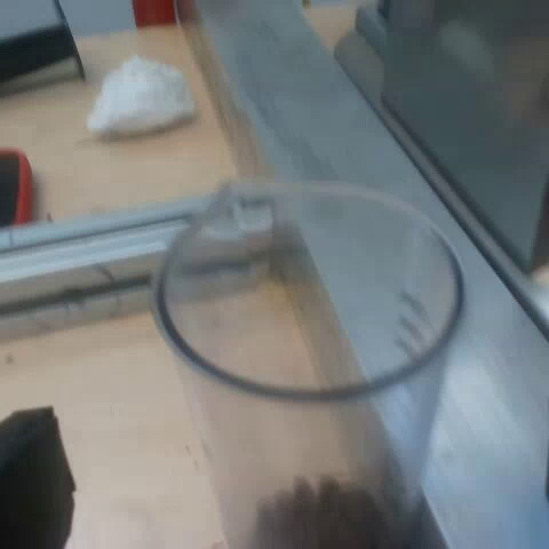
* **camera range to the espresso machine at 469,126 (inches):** 8.9
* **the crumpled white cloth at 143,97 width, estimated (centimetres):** 5.0
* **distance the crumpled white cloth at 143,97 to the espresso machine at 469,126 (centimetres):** 18.7
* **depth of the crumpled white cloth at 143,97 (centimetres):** 35.2
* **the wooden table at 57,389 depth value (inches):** 9.6
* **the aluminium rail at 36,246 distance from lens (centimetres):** 26.0
